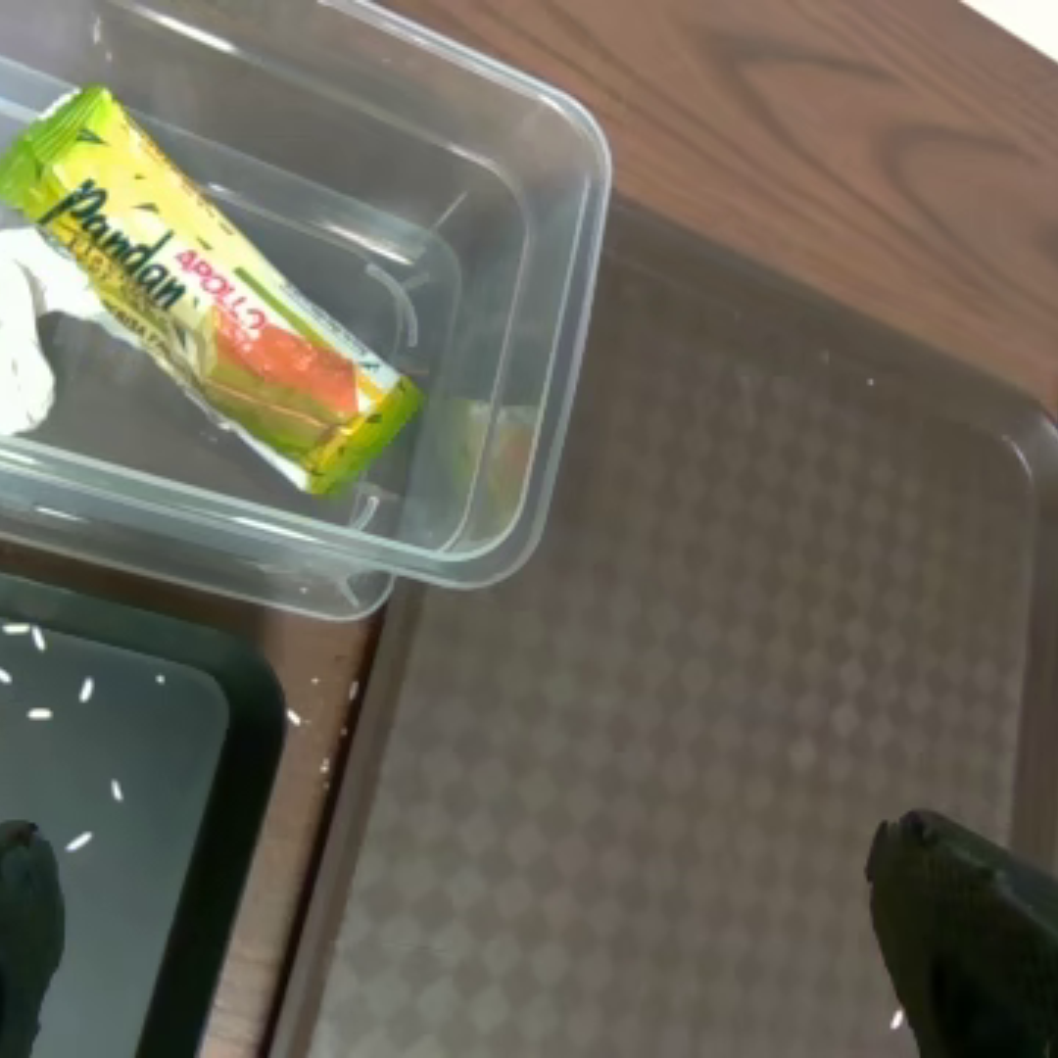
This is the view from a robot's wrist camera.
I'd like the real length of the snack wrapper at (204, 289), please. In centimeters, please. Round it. 14
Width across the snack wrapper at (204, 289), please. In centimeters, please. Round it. 5
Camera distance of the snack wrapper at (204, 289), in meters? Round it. 0.29
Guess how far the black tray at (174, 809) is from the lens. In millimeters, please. 284
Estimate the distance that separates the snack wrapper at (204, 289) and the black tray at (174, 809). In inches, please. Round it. 6
